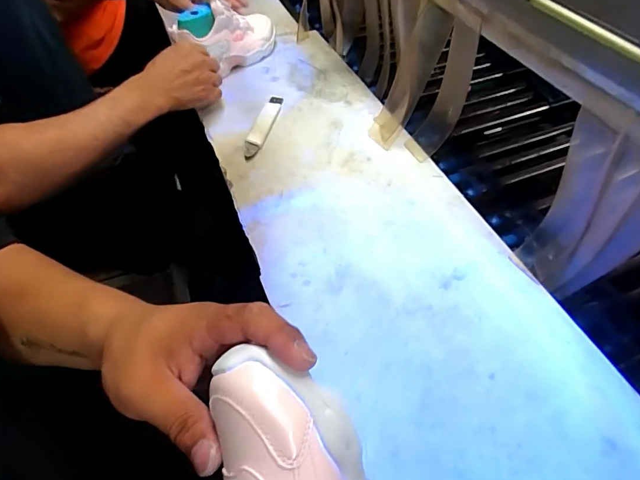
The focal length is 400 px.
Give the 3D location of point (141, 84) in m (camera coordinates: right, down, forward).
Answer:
(-0.243, -0.212, 0.568)

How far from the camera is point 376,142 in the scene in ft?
2.05

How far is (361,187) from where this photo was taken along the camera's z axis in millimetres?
561

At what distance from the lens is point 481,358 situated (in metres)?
0.40

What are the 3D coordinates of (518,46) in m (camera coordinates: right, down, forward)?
(0.205, -0.199, 0.408)

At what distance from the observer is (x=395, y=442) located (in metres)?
0.35

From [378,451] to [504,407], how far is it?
0.13 meters

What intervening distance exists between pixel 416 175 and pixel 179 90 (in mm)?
362

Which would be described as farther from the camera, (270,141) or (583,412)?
(270,141)

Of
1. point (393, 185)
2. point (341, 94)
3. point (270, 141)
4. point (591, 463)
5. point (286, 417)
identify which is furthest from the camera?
point (341, 94)

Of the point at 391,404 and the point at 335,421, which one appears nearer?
the point at 335,421

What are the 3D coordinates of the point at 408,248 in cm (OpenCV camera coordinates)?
(11.0, 1.1, 48.6)

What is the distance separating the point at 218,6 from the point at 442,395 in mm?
716

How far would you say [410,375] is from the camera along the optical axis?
385mm

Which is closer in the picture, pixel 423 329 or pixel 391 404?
pixel 391 404

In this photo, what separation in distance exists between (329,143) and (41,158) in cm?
36.6

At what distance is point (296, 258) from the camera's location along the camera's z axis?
49.7cm

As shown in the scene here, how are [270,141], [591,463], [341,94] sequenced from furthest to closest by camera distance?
[341,94], [270,141], [591,463]

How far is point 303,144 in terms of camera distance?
628mm

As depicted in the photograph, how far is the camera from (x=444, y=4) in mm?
495

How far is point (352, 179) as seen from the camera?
1.868ft

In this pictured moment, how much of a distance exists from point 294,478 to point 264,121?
0.56m

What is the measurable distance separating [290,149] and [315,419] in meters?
0.48
